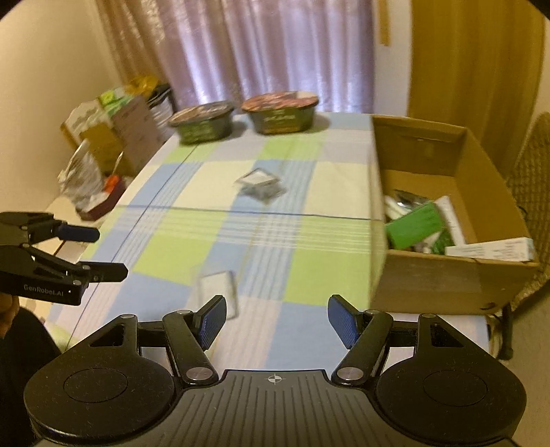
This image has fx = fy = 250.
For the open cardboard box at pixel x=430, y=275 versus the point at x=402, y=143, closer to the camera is the open cardboard box at pixel x=430, y=275.
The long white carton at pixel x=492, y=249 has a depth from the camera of twenty-two centimetres.
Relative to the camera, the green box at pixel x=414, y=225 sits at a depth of twenty-two centimetres.
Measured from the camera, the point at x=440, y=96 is fifty-seven centimetres away.
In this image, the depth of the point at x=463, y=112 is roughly fifty-eight centimetres.
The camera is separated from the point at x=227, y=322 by thirty-five centimetres.
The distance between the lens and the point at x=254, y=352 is thirty-one centimetres.
